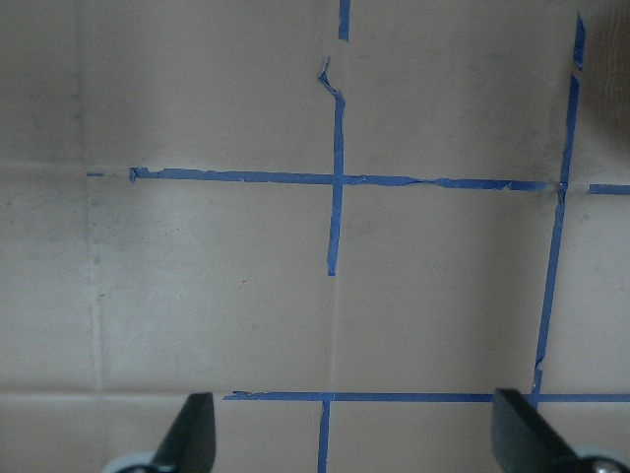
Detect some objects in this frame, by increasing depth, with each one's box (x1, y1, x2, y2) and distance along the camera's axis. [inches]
1. blue tape strip: [573, 14, 586, 71], 17.8 in
2. blue tape strip: [129, 168, 333, 184], 17.9 in
3. blue tape strip: [318, 59, 346, 276], 18.3 in
4. blue tape strip: [588, 184, 630, 195], 19.0 in
5. blue tape strip: [317, 400, 331, 473], 20.5 in
6. blue tape strip: [539, 394, 630, 403], 20.6 in

